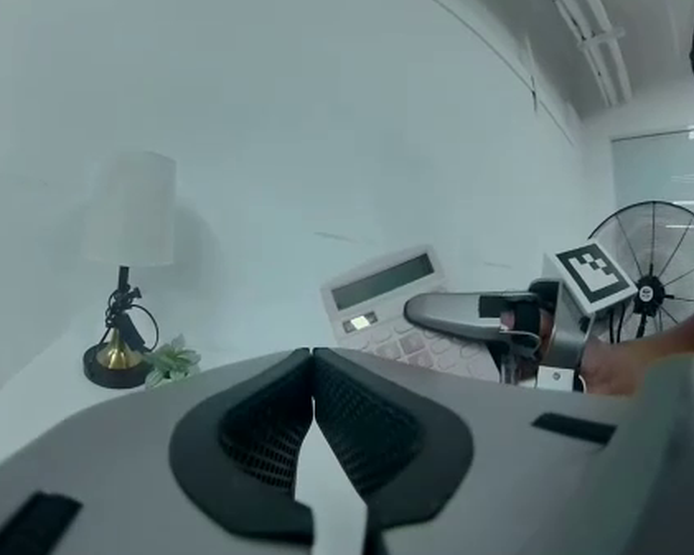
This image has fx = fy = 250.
- pixel <131, 366> depth (from camera) (mm): 322
- real distance pixel <131, 366> to pixel <295, 186> (mm): 507
- Distance (pixel <274, 256>, pixel <193, 284>) (mm): 195
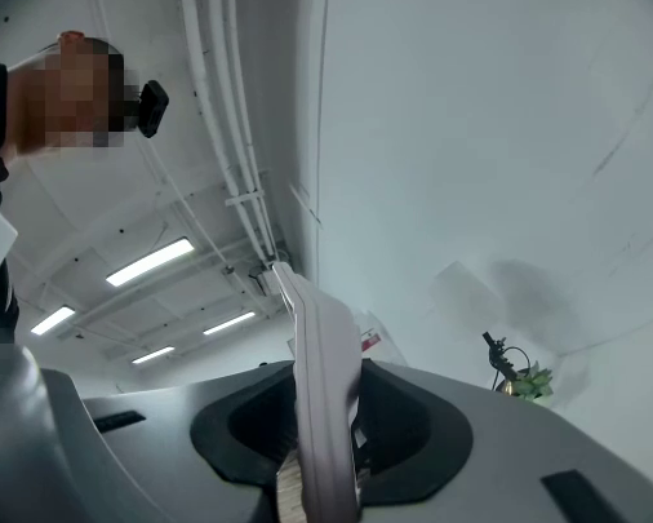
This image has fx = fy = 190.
- pixel <263, 209> depth (from camera) (mm): 2077
- real distance pixel <198, 296> to pixel <209, 248> (mm): 1116
- Distance (pixel <351, 298>, pixel <263, 209>) (mm): 1342
